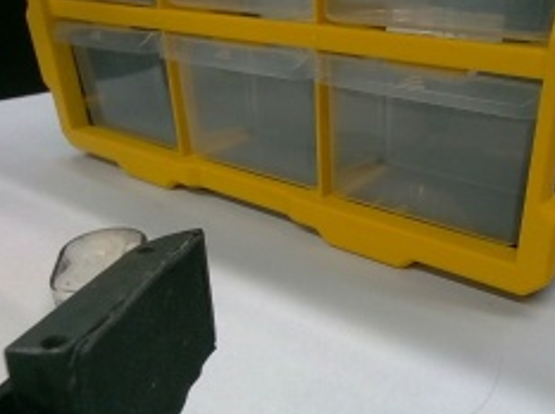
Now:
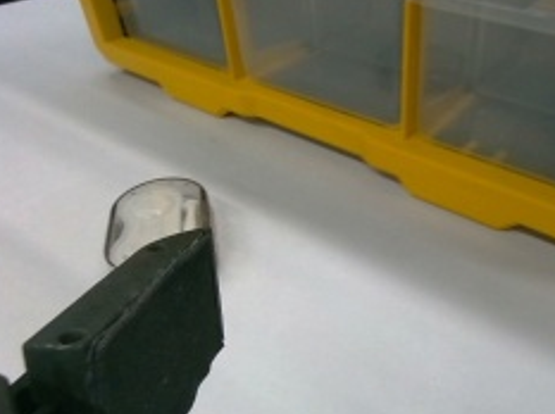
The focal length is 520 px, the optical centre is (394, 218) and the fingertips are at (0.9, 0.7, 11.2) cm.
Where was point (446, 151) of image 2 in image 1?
[357, 205]
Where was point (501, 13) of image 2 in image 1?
[382, 88]
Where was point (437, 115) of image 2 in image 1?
[351, 178]
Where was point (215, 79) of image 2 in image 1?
[165, 156]
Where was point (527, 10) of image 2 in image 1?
[400, 85]
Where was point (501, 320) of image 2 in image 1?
[392, 332]
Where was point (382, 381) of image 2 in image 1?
[283, 378]
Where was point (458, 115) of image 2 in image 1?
[371, 179]
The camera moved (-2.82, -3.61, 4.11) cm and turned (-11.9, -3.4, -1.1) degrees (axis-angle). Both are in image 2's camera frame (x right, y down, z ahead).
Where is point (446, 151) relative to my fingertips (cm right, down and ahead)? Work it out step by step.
In image 1: (357, 205)
Lens distortion: small
With the camera's turn undone = (357, 205) rotated by (11.9, 3.4, 1.1) degrees = (389, 94)
Shift in x = 389 - 446 = -57 px
Pixels from centre = 389 - 394 = -5 px
Depth = (focal length * move right - pixels from centre * move ahead) / shift = (520 * (-2.82) - (-5) * 4.11) / (-57) = (-1466.4 - (-20.55)) / (-57) = -1445.85 / (-57) = 25.4 cm
Right of the camera = (x - centre x) * depth / focal length = (446 - 394) * 25.4 / 520 = 2.5 cm
Down from the camera = (y - centre y) * depth / focal length = (151 - 218) * 25.4 / 520 = -3.3 cm
Offset = (right, down, depth) - fingertips = (2.5, -3.3, 25.4) - (0.9, 0.7, 11.2) = (1.6, -4.0, 14.2) cm
Is that point where the fingertips would close? no
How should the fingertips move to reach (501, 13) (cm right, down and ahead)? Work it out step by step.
In image 1: (382, 88)
Lens distortion: small
With the camera's turn undone = (382, 88) rotated by (11.9, 3.4, 1.1) degrees = (417, -35)
Shift in x = 417 - 501 = -84 px
Pixels from centre = 417 - 394 = 23 px
Depth = (focal length * move right - pixels from centre * move ahead) / shift = (520 * (-2.82) - 23 * 4.11) / (-84) = (-1466.4 - 94.53) / (-84) = -1560.93 / (-84) = 18.6 cm
Right of the camera = (x - centre x) * depth / focal length = (501 - 394) * 18.6 / 520 = 3.8 cm
Down from the camera = (y - centre y) * depth / focal length = (13 - 218) * 18.6 / 520 = -7.3 cm
Offset = (right, down, depth) - fingertips = (3.8, -7.3, 18.6) - (0.9, 0.7, 11.2) = (2.9, -8.0, 7.4) cm
Is that point where the fingertips would close? no
